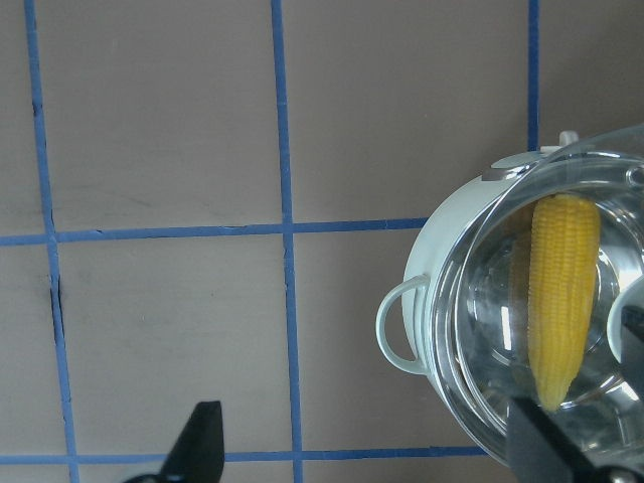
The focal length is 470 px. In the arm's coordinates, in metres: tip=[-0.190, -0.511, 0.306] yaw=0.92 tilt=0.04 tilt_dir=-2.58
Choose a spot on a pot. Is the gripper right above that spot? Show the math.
Pot: pixel (475, 242)
Where the gripper would land: (347, 272)
Offset right in the image ≈ 0.088 m
Offset up in the image ≈ 0.042 m
Image right, in the arm's axes = (cos(yaw), sin(yaw)) = (cos(0.92), sin(0.92)) = (0.606, 0.796)
Image up, in the arm's axes = (-sin(yaw), cos(yaw)) = (-0.796, 0.606)
Move = offset right * image right + offset up * image up = 0.088 * (0.606, 0.796) + 0.042 * (-0.796, 0.606) = (0.020, 0.096) m
New position = tip + move = (-0.190, -0.511) + (0.020, 0.096) = (-0.170, -0.415) m
Length of the move = sqrt(0.020^2 + 0.096^2) = 0.098 m
Lined up (within 0.02 m)? 0.098 >= 0.02, so no
